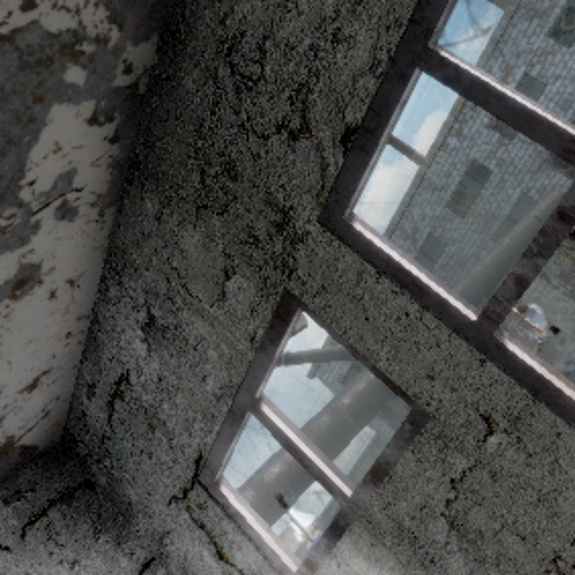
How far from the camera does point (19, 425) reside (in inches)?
286

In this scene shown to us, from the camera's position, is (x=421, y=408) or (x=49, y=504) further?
(x=49, y=504)

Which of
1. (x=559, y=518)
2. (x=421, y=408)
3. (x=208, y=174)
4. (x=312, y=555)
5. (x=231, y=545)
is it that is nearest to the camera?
(x=559, y=518)

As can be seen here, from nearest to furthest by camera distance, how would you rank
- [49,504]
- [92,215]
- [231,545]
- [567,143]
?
[567,143], [92,215], [231,545], [49,504]

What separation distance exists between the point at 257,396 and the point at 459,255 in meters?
26.8

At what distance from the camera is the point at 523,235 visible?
55.5 ft

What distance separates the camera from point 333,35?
3761 millimetres

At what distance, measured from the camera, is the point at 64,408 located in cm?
782

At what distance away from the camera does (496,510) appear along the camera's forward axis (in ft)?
14.8

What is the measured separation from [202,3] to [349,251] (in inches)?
78.9

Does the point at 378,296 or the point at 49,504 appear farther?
the point at 49,504

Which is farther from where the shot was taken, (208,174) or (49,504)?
(49,504)

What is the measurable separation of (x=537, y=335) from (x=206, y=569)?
47.0 metres

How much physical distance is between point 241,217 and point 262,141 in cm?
66

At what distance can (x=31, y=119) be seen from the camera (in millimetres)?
4322

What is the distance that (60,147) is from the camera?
4.73 meters

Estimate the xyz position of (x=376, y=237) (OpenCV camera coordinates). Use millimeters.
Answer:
(587, -363, 4324)

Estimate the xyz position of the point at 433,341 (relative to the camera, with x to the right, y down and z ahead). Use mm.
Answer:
(922, 296, 4265)

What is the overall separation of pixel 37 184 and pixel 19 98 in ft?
2.81

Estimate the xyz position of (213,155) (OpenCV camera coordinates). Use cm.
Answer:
(-56, -102, 482)

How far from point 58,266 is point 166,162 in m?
1.43

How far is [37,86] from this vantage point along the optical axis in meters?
4.15

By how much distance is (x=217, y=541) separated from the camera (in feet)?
22.5
